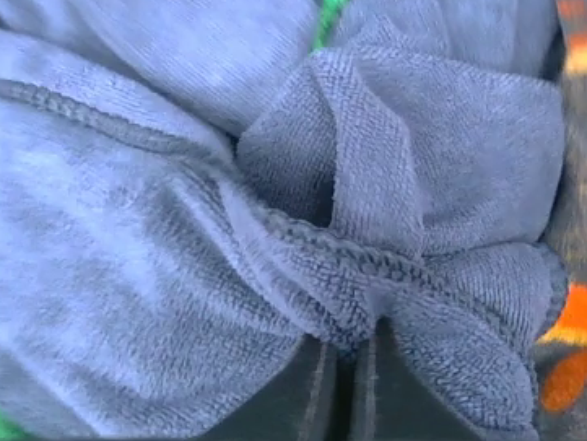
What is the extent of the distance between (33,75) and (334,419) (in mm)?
135

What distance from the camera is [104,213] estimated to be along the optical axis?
0.531 ft

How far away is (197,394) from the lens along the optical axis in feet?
0.482

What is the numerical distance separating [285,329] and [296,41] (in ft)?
0.242

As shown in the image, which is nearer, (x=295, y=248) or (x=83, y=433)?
(x=295, y=248)

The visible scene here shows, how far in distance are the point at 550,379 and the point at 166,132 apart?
12.1 centimetres

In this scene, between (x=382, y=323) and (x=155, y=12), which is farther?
(x=155, y=12)

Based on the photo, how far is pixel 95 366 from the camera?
160 millimetres

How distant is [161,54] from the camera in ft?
0.554

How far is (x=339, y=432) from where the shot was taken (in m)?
0.086

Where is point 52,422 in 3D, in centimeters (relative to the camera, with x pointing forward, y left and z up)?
(17.4, 6.3, -5.3)

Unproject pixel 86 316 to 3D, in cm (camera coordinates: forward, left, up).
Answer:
(16.2, 5.0, -2.4)

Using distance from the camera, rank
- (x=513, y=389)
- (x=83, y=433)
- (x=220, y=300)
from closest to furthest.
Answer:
(x=513, y=389) < (x=220, y=300) < (x=83, y=433)

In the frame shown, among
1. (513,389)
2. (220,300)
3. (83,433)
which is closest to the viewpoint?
(513,389)

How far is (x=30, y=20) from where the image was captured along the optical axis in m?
0.190

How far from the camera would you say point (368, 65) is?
5.46 inches

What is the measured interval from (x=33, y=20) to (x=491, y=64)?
127mm

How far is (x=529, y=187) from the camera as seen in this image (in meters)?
0.151

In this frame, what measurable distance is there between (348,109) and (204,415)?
7.4cm

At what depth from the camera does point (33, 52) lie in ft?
0.598

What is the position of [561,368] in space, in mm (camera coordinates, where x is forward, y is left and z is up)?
(166, -73, -41)

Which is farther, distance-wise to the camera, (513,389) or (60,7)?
(60,7)

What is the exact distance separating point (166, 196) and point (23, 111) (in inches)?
2.15
